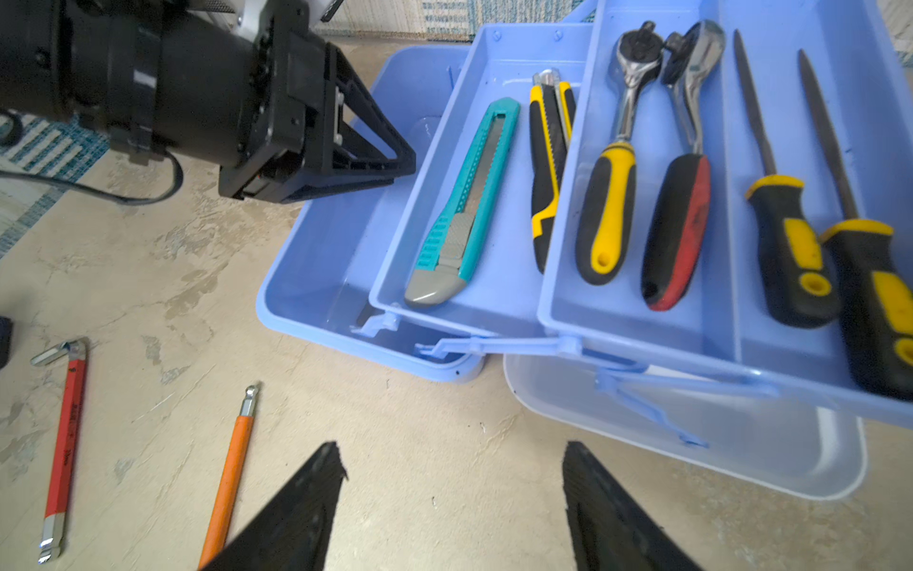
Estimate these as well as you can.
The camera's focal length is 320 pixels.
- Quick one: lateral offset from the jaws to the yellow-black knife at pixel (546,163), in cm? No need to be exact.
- Maybe 6 cm right.
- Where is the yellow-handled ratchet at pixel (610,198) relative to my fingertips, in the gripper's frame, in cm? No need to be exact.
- Move the gripper 7 cm right, 6 cm up and 7 cm forward.
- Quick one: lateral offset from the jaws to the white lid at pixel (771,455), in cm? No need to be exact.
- Maybe 19 cm right.
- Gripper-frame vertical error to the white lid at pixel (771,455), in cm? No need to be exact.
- For the arm to point straight at the white lid at pixel (771,455), its up/down shift in gripper coordinates is 8 cm down.
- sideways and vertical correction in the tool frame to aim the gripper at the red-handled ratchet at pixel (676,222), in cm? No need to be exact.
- Aligning the claw with the red-handled ratchet at pixel (676,222) in gripper coordinates takes 9 cm right and 5 cm up.
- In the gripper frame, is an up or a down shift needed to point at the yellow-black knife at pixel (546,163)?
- For pointing at the yellow-black knife at pixel (546,163), the required vertical shift in gripper coordinates is up.
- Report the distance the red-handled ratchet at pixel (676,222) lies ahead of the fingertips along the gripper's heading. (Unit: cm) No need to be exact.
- About 6 cm, forward only.
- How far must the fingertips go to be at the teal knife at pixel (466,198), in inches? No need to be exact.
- It measures 6 in.
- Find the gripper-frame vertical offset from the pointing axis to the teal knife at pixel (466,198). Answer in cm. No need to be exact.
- The up/down move of the end effector in its own frame that lines it up with the teal knife at pixel (466,198) is 4 cm up.
